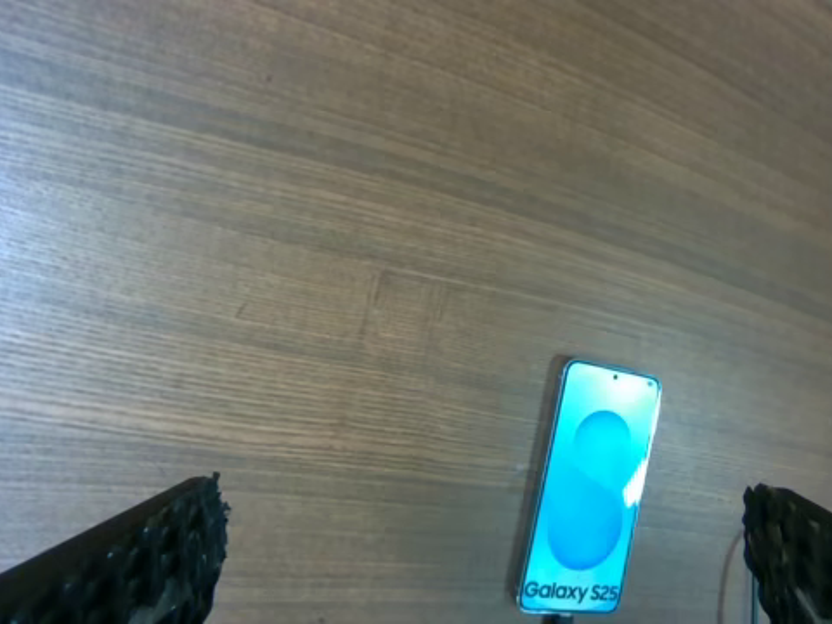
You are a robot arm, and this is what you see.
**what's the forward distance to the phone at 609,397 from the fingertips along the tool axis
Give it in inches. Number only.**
8.3

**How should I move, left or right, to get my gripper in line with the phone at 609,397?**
right

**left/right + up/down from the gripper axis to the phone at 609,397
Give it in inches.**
right 2.7, then down 4.8

